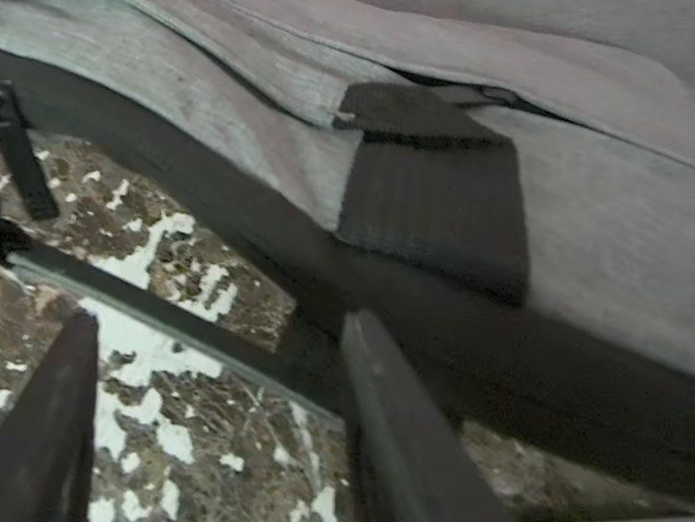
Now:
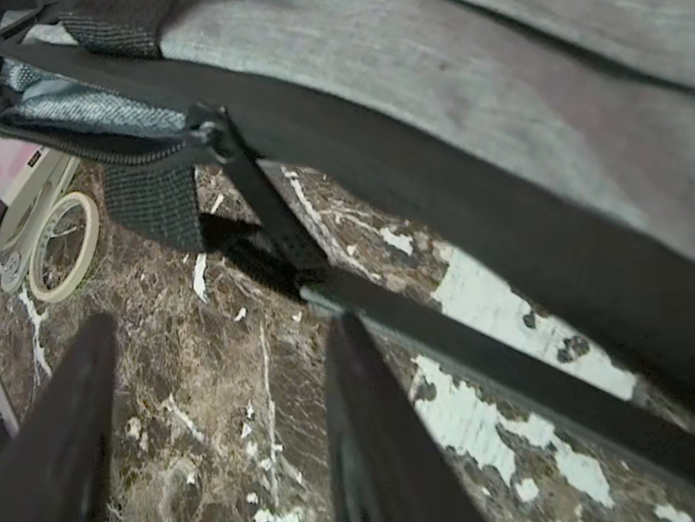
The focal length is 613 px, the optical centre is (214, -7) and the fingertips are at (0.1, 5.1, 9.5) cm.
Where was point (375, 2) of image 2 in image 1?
[136, 28]
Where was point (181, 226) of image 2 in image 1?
out of view
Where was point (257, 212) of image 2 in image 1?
[3, 177]
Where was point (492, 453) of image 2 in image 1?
[107, 436]
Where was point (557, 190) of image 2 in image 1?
[238, 164]
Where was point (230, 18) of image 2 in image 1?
[13, 15]
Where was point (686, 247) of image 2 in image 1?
[295, 201]
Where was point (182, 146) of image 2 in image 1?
out of view
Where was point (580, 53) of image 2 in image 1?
[255, 90]
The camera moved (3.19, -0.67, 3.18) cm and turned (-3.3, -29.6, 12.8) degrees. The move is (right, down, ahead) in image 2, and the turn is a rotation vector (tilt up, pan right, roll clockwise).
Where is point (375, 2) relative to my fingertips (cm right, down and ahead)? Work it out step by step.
Match in image 1: (136, 28)
Lens distortion: small
Corrected for the turn = (136, 28) rotated by (3.3, 29.6, -12.8) degrees = (470, -27)
Parallax in x = 470 − 375 = 95 px
Pixels from centre = 470 − 214 = 256 px
Depth = (focal length × move right − pixels from centre × move ahead) ÷ parallax = (613 × 3.19 − 256 × 3.18) ÷ 95 = (1955.47 − 814.08) ÷ 95 = 1141.39 ÷ 95 = 12.0 cm
Right of the camera = (x − centre x) × depth ÷ focal length = (375 − 214) × 12.0 ÷ 613 = 3.2 cm
Down from the camera = (y − centre y) × depth ÷ focal length = (2 − (-7)) × 12.0 ÷ 613 = 0.2 cm
Offset = (right, down, depth) − fingertips = (3.2, 0.2, 12.0) − (0.1, 5.1, 9.5) = (3.1, -4.9, 2.5) cm
Between the fingers? no
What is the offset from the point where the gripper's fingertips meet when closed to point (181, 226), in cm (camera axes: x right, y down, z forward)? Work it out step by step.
Match in image 1: out of view, so can't triangulate
Depth ≈ 14.6 cm
Right of the camera ≈ -0.8 cm
Down from the camera ≈ 5.2 cm
Offset = (right, down, depth) − fingertips = (-0.8, 5.2, 14.6) − (0.1, 5.1, 9.5) = (-0.9, 0.1, 5.1) cm
Between the fingers? no
